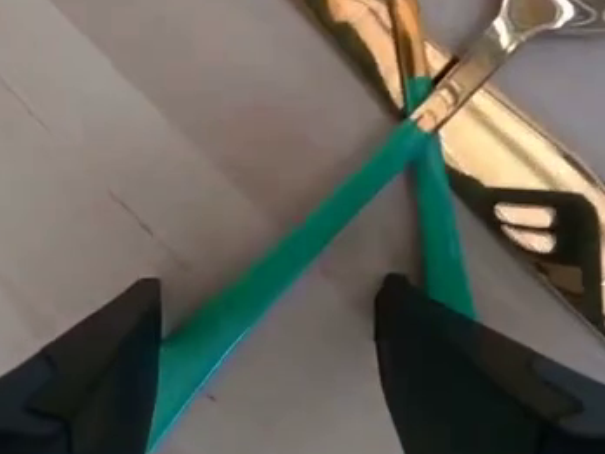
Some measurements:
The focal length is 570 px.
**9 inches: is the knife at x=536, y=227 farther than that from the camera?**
no

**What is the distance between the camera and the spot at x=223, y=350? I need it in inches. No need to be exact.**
4 inches

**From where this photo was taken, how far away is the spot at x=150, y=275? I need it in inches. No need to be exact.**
4 inches

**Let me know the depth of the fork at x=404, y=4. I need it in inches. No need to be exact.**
4 inches

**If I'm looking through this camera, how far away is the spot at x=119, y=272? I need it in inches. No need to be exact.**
4 inches

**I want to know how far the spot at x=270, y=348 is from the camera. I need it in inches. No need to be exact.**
5 inches

